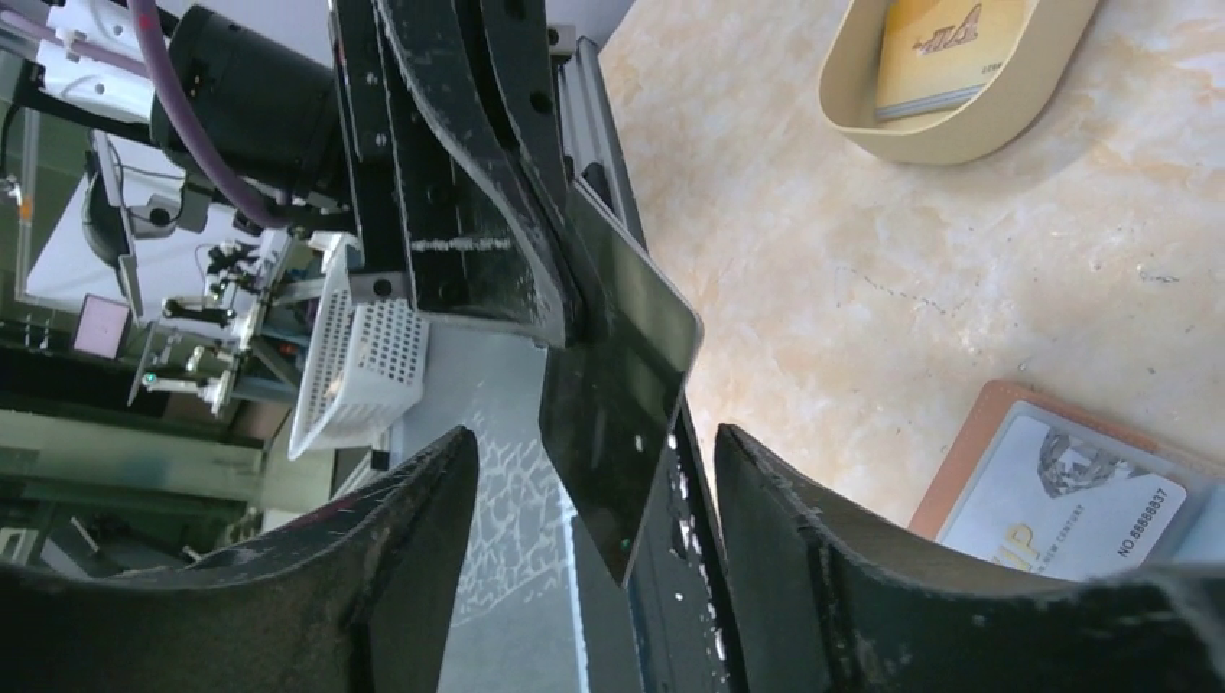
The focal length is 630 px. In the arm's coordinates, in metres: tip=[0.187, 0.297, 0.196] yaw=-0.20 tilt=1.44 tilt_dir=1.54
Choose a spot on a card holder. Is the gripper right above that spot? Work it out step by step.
Card holder: pixel (996, 433)
Going straight down, the gripper lands at: (596, 437)
Offset right in the image ≈ 0.030 m
Offset up in the image ≈ 0.033 m
Image right, in the arm's axes = (cos(yaw), sin(yaw)) = (cos(-0.20), sin(-0.20)) = (0.980, -0.199)
Image up, in the arm's axes = (-sin(yaw), cos(yaw)) = (0.199, 0.980)
Move = offset right · image right + offset up · image up = 0.030 · (0.980, -0.199) + 0.033 · (0.199, 0.980) = (0.036, 0.026) m
New position = tip + move = (0.187, 0.297) + (0.036, 0.026) = (0.223, 0.323) m
Length of the move = √(0.036² + 0.026²) = 0.044 m
Lined up (within 0.02 m)? 0.044 ≥ 0.02, so no
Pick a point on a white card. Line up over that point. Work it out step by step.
White card: pixel (1071, 498)
Going straight down, the gripper lands at: (596, 437)
Offset right in the image ≈ 0.047 m
Offset up in the image ≈ 0.003 m
Image right, in the arm's axes = (cos(yaw), sin(yaw)) = (cos(-0.20), sin(-0.20)) = (0.980, -0.199)
Image up, in the arm's axes = (-sin(yaw), cos(yaw)) = (0.199, 0.980)
Move = offset right · image right + offset up · image up = 0.047 · (0.980, -0.199) + 0.003 · (0.199, 0.980) = (0.047, -0.006) m
New position = tip + move = (0.187, 0.297) + (0.047, -0.006) = (0.234, 0.291) m
Length of the move = √(0.047² + (-0.006)²) = 0.047 m
Lined up to begin with (within 0.02 m)? 0.047 ≥ 0.02, so no
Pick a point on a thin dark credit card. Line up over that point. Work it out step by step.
Thin dark credit card: pixel (623, 383)
Going straight down, the gripper lands at: (596, 437)
Offset right in the image ≈ 0.017 m
Offset up in the image ≈ 0.007 m
Image right, in the arm's axes = (cos(yaw), sin(yaw)) = (cos(-0.20), sin(-0.20)) = (0.980, -0.199)
Image up, in the arm's axes = (-sin(yaw), cos(yaw)) = (0.199, 0.980)
Move = offset right · image right + offset up · image up = 0.017 · (0.980, -0.199) + 0.007 · (0.199, 0.980) = (0.018, 0.003) m
New position = tip + move = (0.187, 0.297) + (0.018, 0.003) = (0.205, 0.300) m
Length of the move = √(0.018² + 0.003²) = 0.018 m
Lined up to begin with (within 0.02 m)? 0.018 < 0.02, so yes
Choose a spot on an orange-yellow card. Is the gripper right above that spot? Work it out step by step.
Orange-yellow card: pixel (939, 51)
Going straight down, the gripper lands at: (596, 437)
Offset right in the image ≈ 0.059 m
Offset up in the image ≈ 0.215 m
Image right, in the arm's axes = (cos(yaw), sin(yaw)) = (cos(-0.20), sin(-0.20)) = (0.980, -0.199)
Image up, in the arm's axes = (-sin(yaw), cos(yaw)) = (0.199, 0.980)
Move = offset right · image right + offset up · image up = 0.059 · (0.980, -0.199) + 0.215 · (0.199, 0.980) = (0.101, 0.199) m
New position = tip + move = (0.187, 0.297) + (0.101, 0.199) = (0.288, 0.496) m
Length of the move = √(0.101² + 0.199²) = 0.223 m
Lined up (within 0.02 m)? 0.223 ≥ 0.02, so no
